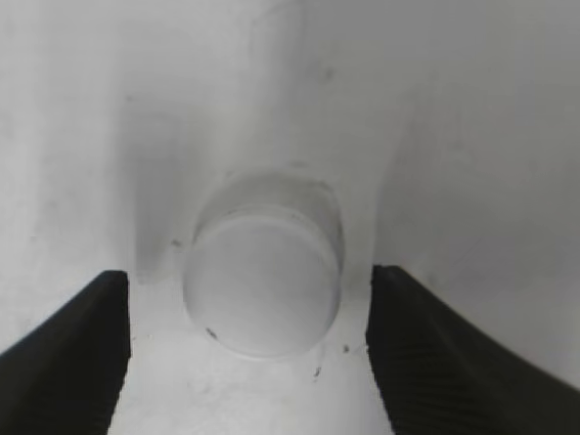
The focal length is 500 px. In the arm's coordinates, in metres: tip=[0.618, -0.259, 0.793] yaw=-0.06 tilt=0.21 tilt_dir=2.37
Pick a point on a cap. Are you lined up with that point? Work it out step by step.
Cap: pixel (263, 283)
Where the gripper would land: (251, 302)
Error right in the picture ≈ 0.003 m
Error up in the picture ≈ 0.005 m
Picture right, in the arm's axes = (cos(yaw), sin(yaw)) = (cos(-0.06), sin(-0.06)) = (0.998, -0.060)
Picture up, in the arm's axes = (-sin(yaw), cos(yaw)) = (0.060, 0.998)
Move = error right × picture right + error up × picture up = 0.003 × (0.998, -0.060) + 0.005 × (0.060, 0.998) = (0.003, 0.005) m
Goal = tip + move = (0.618, -0.259) + (0.003, 0.005) = (0.621, -0.254) m
Distance to move = √(0.003² + 0.005²) = 0.006 m
Lined up (within 0.02 m)? 0.006 < 0.02, so yes
